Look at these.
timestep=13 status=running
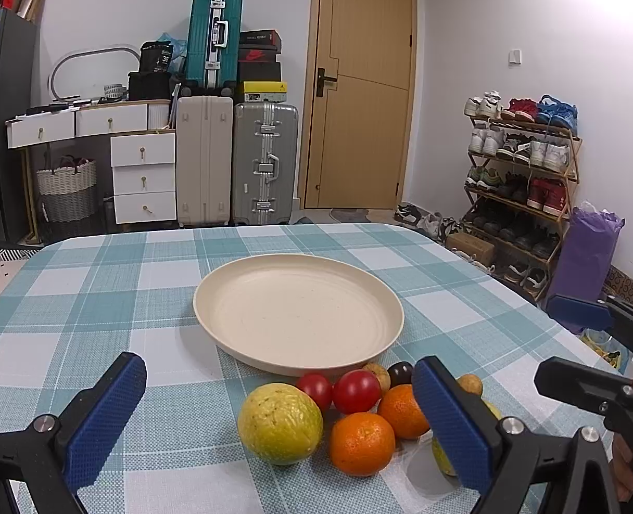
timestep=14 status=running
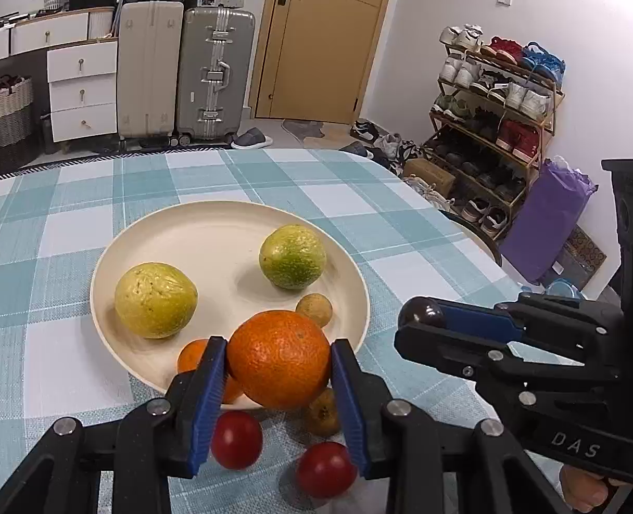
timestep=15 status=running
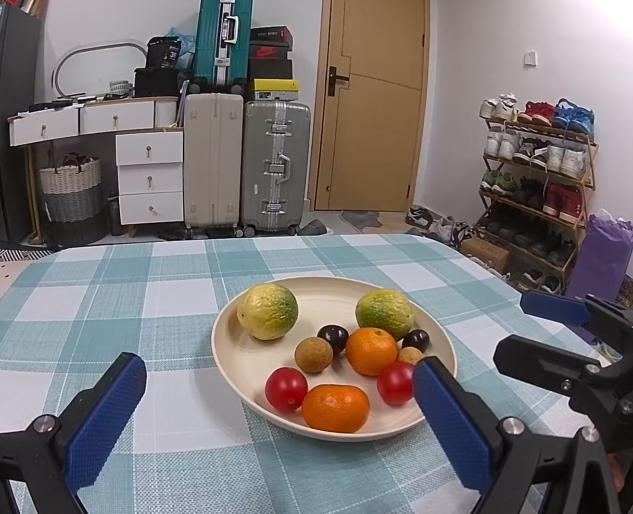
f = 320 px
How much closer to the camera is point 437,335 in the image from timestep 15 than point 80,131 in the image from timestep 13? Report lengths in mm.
1007mm

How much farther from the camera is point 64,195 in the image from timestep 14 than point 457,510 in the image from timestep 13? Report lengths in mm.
160mm

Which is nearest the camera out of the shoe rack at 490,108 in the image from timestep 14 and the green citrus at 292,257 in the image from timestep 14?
the green citrus

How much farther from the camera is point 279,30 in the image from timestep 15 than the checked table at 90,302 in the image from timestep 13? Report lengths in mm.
1292mm

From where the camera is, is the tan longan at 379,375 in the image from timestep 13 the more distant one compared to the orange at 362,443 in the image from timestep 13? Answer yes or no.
yes

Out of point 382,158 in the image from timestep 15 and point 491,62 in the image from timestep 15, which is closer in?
point 491,62 in the image from timestep 15

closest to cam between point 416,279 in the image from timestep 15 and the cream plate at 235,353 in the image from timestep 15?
the cream plate at 235,353 in the image from timestep 15

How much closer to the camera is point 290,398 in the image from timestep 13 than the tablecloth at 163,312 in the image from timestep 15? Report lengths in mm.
138mm

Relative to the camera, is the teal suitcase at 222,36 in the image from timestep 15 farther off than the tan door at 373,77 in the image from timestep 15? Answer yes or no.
no

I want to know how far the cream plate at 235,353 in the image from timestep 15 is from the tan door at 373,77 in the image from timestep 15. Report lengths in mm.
around 2537mm

